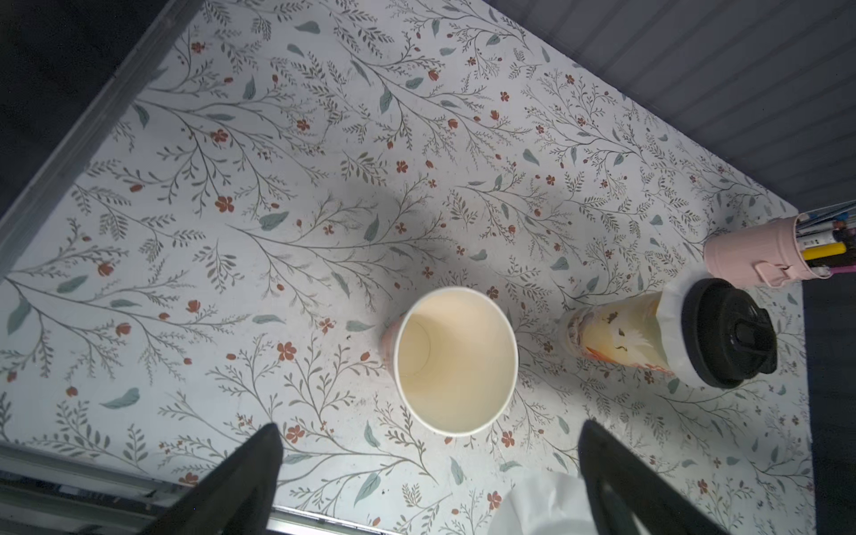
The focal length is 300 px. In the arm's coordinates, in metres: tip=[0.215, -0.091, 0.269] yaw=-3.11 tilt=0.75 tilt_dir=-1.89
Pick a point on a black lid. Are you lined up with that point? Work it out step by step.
Black lid: at (729, 335)
Spot straight below the gripper: (355, 369)
Gap right in the picture ≈ 0.281 m
Gap up in the picture ≈ 0.032 m
Picture right, in the arm's axes = (cos(yaw), sin(yaw)) = (cos(-3.11), sin(-3.11)) = (-1.000, -0.032)
Picture up, in the arm's axes = (-sin(yaw), cos(yaw)) = (0.032, -1.000)
Move = gap right × picture right + gap up × picture up = 0.281 × (-1.000, -0.032) + 0.032 × (0.032, -1.000) = (-0.280, -0.041) m
New position = tip + move = (0.215, -0.091) + (-0.280, -0.041) = (-0.065, -0.132) m
Length of the move = √((-0.280)² + (-0.041)²) = 0.283 m
Lined up (within 0.02 m)? 0.283 ≥ 0.02, so no
